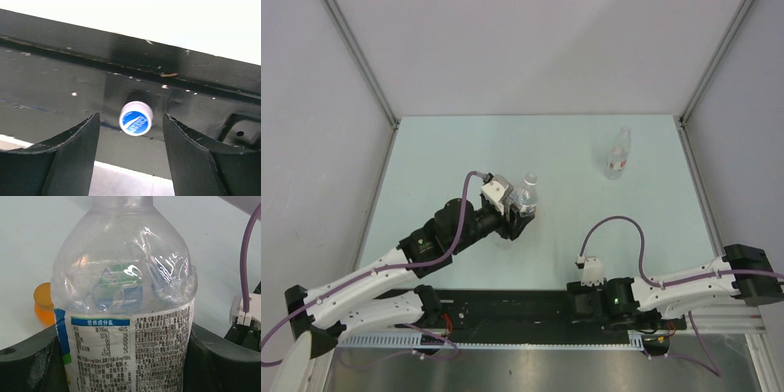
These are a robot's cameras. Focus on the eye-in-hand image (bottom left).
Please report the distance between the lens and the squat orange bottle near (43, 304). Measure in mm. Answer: 311 mm
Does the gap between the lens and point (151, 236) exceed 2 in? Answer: Yes
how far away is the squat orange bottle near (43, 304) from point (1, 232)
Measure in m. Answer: 0.311 m
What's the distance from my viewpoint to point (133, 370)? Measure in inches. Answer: 3.4 in
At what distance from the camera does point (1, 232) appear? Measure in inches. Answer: 19.7 in
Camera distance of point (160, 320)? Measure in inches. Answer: 3.3 in
